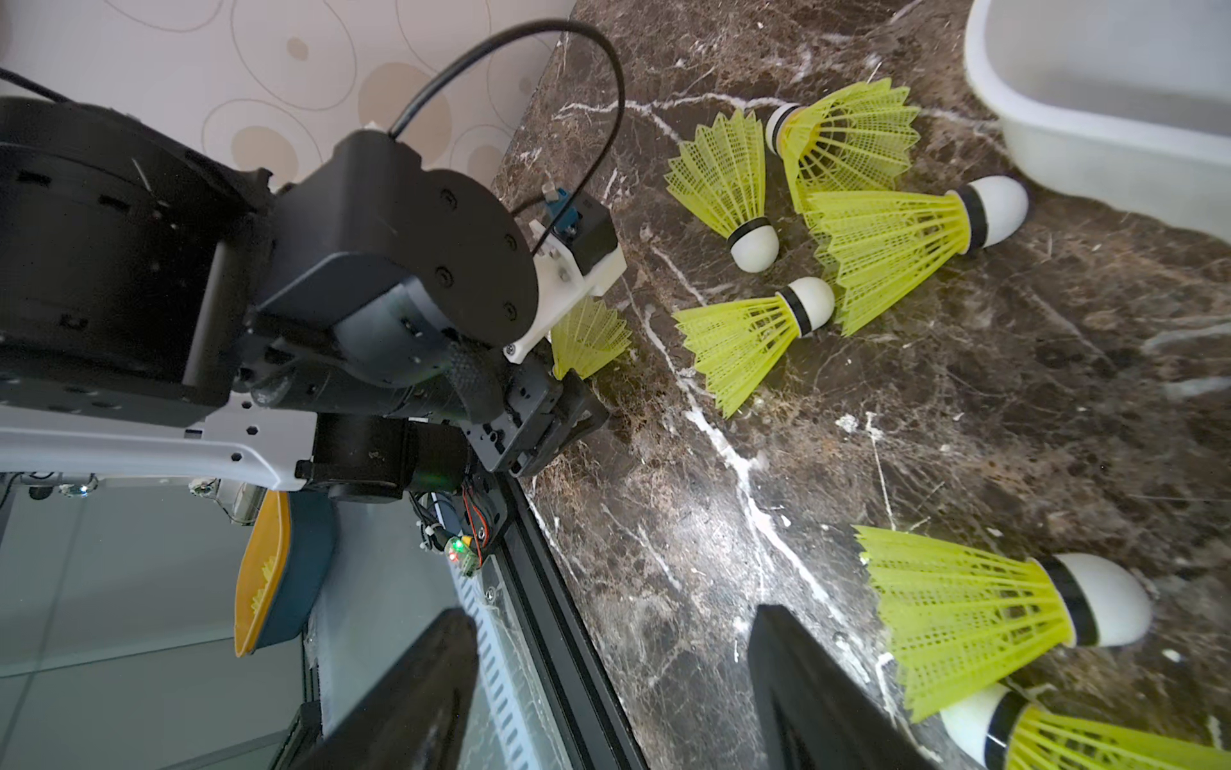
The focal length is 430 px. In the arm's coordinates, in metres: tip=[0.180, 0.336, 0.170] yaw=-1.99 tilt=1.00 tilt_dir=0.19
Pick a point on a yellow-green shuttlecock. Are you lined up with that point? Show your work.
Yellow-green shuttlecock: pixel (737, 335)
Where the gripper would land if it went straight down: (837, 573)
Error right in the picture ≈ -0.021 m
Error up in the picture ≈ 0.108 m
Picture right, in the arm's axes = (cos(yaw), sin(yaw)) = (cos(-1.99), sin(-1.99)) = (-0.407, -0.913)
Picture up, in the arm's axes = (-sin(yaw), cos(yaw)) = (0.913, -0.407)
Move = error right * picture right + error up * picture up = -0.021 * (-0.407, -0.913) + 0.108 * (0.913, -0.407) = (0.107, -0.025) m
New position = tip + move = (0.180, 0.336) + (0.107, -0.025) = (0.287, 0.311) m
Length of the move = sqrt(0.107^2 + (-0.025)^2) = 0.110 m
Lined up (within 0.02 m)? 0.110 >= 0.02, so no
